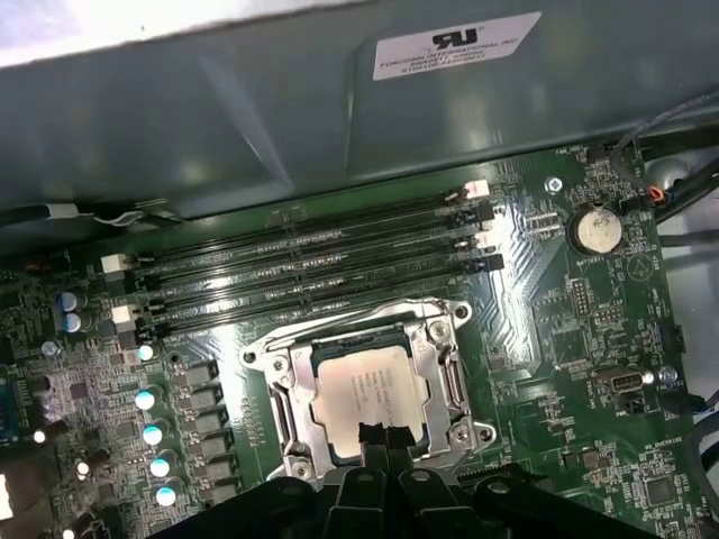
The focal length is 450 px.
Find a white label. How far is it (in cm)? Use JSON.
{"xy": [478, 42], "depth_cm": 8.6}
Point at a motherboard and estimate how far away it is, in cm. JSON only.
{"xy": [480, 308], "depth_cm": 19.9}
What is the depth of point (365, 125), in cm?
12.2
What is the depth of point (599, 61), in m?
0.109
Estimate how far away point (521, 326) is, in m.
0.200
